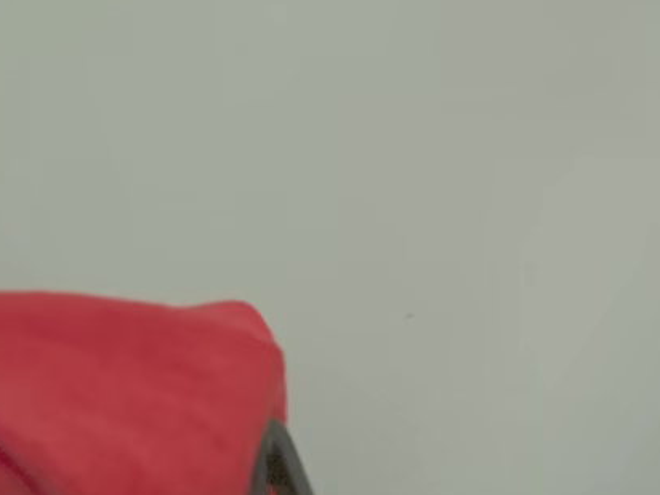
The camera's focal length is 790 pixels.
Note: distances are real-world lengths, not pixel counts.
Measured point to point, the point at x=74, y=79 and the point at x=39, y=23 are 1.1 inches apart.
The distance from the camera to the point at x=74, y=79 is 14.4 inches.
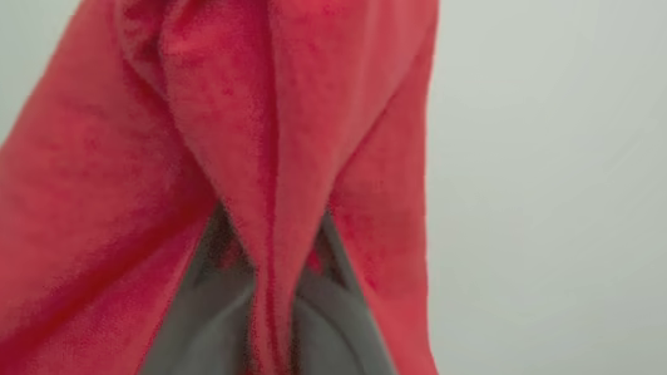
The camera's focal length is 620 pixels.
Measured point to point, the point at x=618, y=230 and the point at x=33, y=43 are 27.8 inches apart.
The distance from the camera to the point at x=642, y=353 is 24.1 inches.
